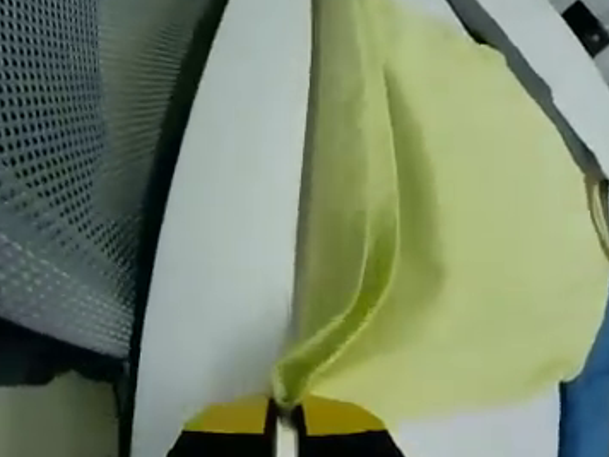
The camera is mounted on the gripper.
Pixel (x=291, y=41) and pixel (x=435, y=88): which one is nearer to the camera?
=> pixel (x=291, y=41)
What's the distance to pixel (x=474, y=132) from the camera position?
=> 0.247 m
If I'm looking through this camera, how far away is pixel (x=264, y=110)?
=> 0.178 m
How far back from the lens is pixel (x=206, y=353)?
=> 0.123 m
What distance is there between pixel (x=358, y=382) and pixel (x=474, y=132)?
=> 0.203 m
